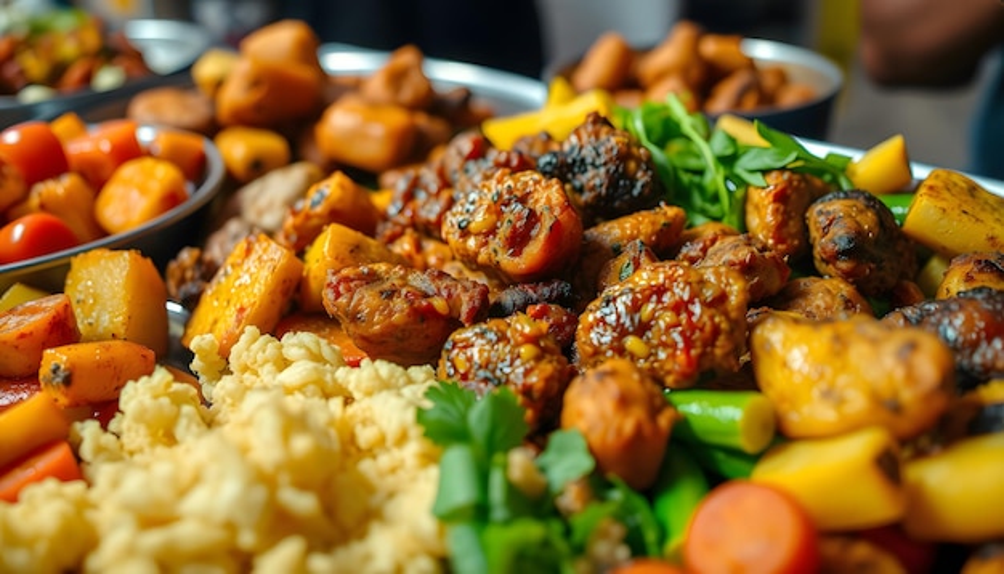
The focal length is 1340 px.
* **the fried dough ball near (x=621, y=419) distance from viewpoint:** 37.6 cm
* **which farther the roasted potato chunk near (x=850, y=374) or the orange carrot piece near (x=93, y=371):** the orange carrot piece
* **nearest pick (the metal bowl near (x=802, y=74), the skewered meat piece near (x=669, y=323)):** the skewered meat piece
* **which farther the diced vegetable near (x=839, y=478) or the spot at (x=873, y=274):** the spot at (x=873, y=274)
